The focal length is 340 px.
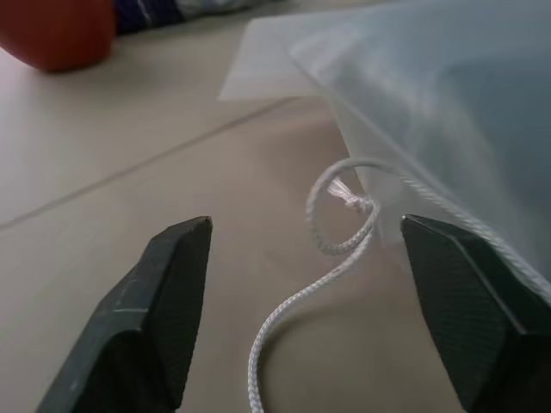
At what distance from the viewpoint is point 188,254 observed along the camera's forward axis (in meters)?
0.080

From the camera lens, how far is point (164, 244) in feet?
0.245

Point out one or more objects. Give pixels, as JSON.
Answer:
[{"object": "towel", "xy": [483, 104]}]

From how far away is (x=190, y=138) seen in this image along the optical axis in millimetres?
198

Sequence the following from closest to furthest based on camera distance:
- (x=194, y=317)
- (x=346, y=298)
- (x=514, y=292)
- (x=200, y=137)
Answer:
(x=514, y=292) → (x=194, y=317) → (x=346, y=298) → (x=200, y=137)

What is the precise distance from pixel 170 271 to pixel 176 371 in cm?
2.1

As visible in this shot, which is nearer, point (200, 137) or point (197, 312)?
point (197, 312)

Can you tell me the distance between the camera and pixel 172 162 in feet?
0.600

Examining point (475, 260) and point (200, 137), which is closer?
point (475, 260)

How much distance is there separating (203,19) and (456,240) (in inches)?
13.39

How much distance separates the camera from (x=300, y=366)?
4.16 inches

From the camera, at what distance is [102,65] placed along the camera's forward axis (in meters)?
0.262

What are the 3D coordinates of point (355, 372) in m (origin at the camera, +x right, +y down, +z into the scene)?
(0.024, 0.050, 0.103)

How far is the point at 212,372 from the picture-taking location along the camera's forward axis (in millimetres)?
101

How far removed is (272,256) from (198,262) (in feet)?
0.149

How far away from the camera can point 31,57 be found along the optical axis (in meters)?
0.240

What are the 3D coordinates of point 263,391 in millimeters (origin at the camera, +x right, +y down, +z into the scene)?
(-4, 55, 101)
